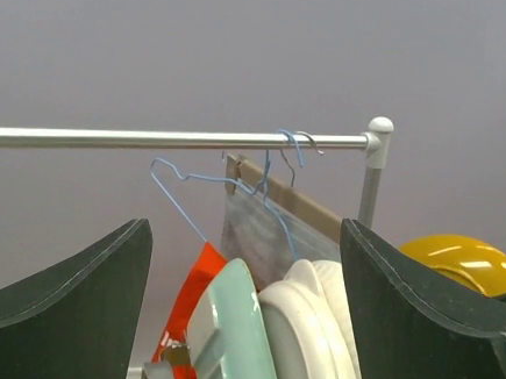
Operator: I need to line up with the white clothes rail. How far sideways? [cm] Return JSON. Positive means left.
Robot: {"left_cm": -14.3}
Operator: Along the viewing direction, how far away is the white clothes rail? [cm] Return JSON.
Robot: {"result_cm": 56.9}
